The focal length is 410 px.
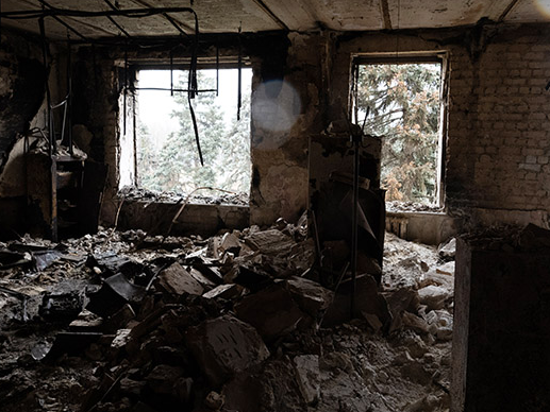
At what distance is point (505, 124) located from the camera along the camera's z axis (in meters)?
4.96

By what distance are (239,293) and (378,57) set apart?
161 inches

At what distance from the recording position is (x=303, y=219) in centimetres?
577

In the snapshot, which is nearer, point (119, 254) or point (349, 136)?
point (349, 136)

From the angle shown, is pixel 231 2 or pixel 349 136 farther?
pixel 231 2

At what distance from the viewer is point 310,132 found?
228 inches

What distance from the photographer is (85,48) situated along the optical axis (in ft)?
22.8

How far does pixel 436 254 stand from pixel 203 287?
3.13 metres

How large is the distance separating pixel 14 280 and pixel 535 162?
622 centimetres

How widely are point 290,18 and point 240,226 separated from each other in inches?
121

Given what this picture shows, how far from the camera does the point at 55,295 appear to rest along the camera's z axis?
393 cm

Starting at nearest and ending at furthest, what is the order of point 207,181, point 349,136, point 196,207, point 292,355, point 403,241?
1. point 292,355
2. point 349,136
3. point 403,241
4. point 196,207
5. point 207,181

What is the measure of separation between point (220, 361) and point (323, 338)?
2.96 feet

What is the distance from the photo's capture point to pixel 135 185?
747 centimetres

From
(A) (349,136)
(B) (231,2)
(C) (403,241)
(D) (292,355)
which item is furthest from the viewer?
(C) (403,241)

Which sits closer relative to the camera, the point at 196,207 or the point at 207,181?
the point at 196,207

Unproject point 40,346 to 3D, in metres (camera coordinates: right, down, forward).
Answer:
(-1.71, 1.04, 3.37)

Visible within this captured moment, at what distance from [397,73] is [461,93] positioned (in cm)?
382

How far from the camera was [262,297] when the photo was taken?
9.06 ft

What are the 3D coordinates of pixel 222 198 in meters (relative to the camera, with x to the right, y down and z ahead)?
(-0.78, -0.15, 6.87)

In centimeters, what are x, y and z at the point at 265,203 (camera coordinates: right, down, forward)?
(-9, -6, 620)

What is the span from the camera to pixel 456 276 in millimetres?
1766

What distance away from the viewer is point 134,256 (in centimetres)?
587
